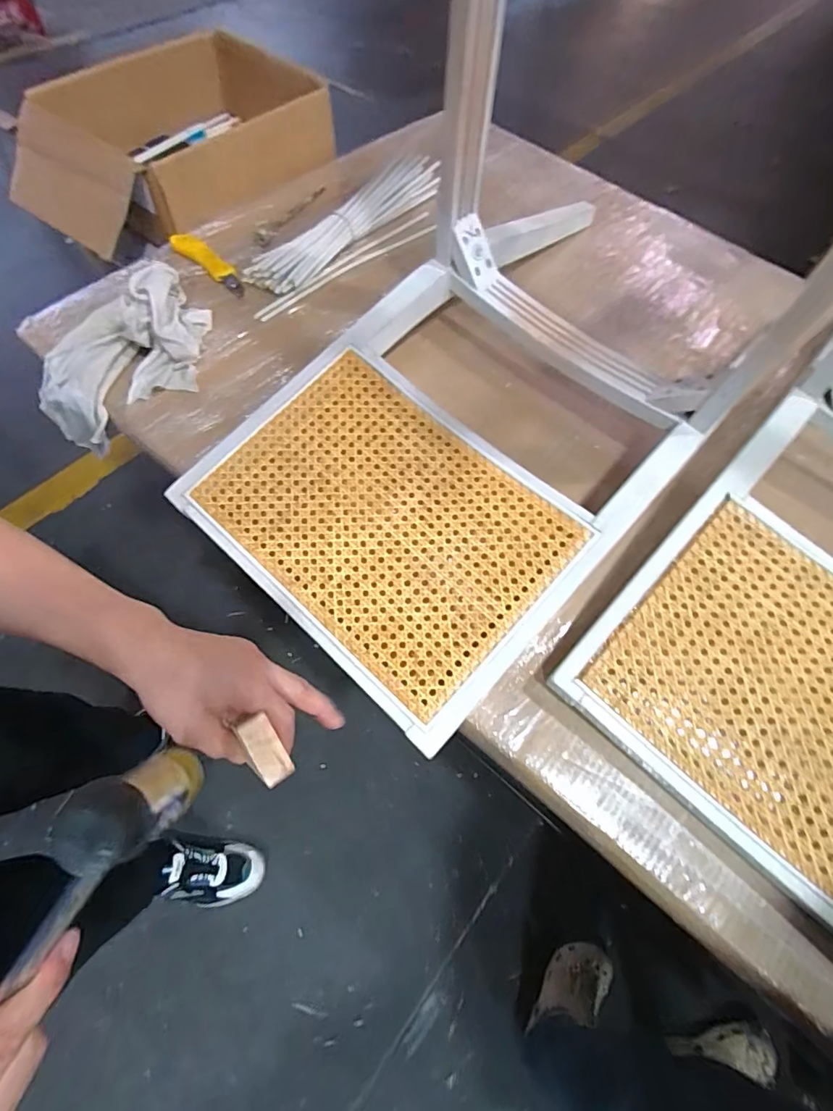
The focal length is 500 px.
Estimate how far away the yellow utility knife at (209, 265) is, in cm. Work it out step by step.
Edges: (171, 236), (243, 289)
True span across the line of sight ≈ 14.5 cm
Apparent span = √((243 − 171)² + (289 − 236)²) = 89 px
Depth = focal length × true span ÷ apparent span = 500 × 14.5 ÷ 89 = 81.5 cm
